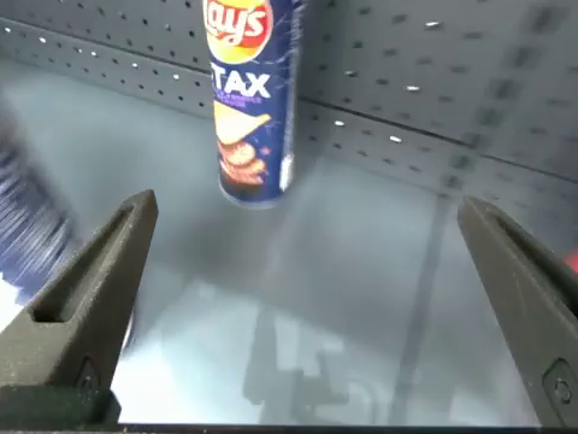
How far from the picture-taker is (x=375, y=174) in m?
0.418

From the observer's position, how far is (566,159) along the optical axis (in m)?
0.336

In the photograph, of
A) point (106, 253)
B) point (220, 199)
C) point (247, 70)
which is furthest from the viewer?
point (220, 199)

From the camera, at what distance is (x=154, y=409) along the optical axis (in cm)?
26.9

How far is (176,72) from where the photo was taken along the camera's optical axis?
0.401 meters

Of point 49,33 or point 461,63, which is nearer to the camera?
point 461,63

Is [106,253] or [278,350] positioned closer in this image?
[106,253]

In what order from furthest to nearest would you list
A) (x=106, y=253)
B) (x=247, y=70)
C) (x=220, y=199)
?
(x=220, y=199)
(x=247, y=70)
(x=106, y=253)

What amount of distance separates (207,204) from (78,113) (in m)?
0.216

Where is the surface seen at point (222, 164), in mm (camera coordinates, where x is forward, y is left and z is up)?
(358, 61, 48)

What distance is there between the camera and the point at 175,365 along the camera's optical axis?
11.34 inches

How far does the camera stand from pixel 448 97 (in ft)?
1.086

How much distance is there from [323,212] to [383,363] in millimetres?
146

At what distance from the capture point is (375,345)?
0.313 m

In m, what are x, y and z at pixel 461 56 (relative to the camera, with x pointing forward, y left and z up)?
(0.304, -0.134, 0.125)

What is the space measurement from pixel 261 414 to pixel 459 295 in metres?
0.193

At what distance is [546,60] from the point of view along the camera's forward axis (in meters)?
0.288

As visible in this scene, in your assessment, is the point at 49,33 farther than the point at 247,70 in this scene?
Yes

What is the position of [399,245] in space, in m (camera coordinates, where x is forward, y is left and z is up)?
(0.369, -0.103, -0.027)

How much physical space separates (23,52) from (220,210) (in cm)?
33.1

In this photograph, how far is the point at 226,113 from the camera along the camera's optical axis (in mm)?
308

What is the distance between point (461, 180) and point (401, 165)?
5.9cm

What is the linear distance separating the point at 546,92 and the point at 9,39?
561mm
